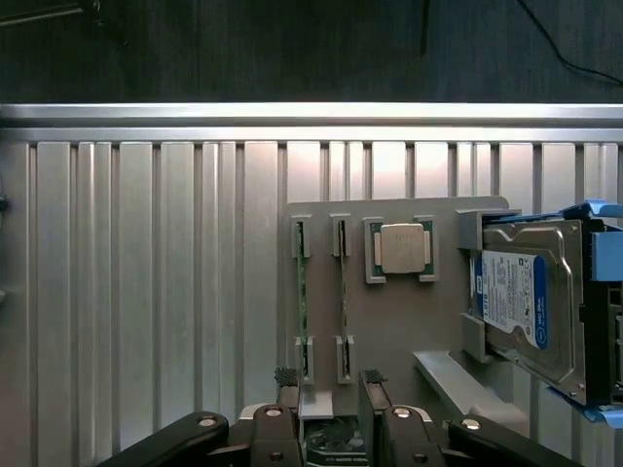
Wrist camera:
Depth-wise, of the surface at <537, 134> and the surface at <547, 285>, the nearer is the surface at <547, 285>.
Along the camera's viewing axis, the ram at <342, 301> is 34.8 cm out.
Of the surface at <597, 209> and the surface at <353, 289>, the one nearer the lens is the surface at <597, 209>.
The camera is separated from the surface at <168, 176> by 36.1 cm.
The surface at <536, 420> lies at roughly 35.8 cm from the camera.
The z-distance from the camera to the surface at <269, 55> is 121.3 cm.
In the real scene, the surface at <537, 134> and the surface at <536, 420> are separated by 27.0 cm, point to point.
